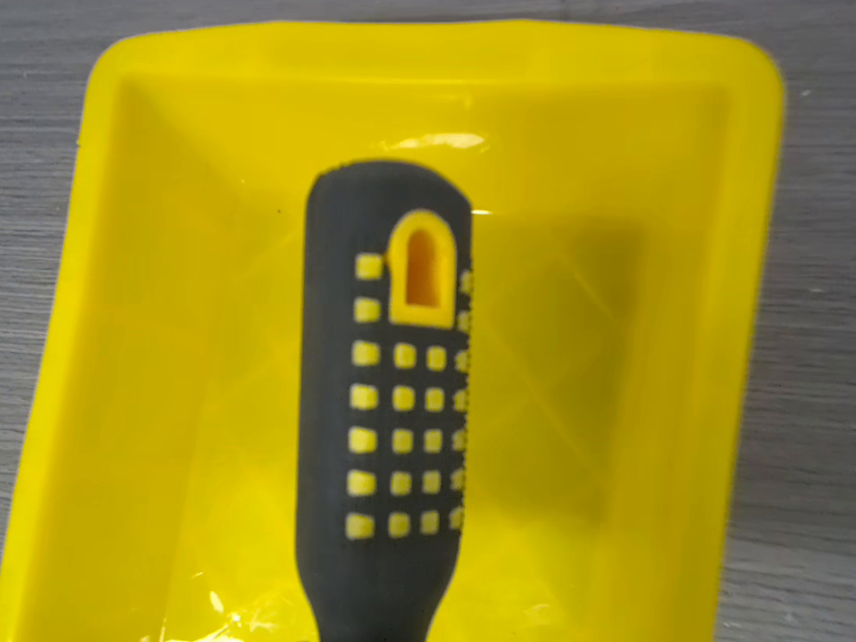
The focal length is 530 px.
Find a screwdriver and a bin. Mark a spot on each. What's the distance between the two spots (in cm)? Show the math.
Screwdriver: pixel (380, 415), depth ≈ 6.9 cm
Bin: pixel (730, 336), depth ≈ 11.2 cm
Gap across the image ≈ 7.4 cm
Depth gap = 11.2 - 6.9 = 4.3 cm
Straight-line distance = sqrt(gap across the image^2 + depth gap^2) = sqrt(7.4^2 + 4.3^2) = 8.6 cm
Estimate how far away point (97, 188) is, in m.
0.146
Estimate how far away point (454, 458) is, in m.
0.076
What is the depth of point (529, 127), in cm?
14.1
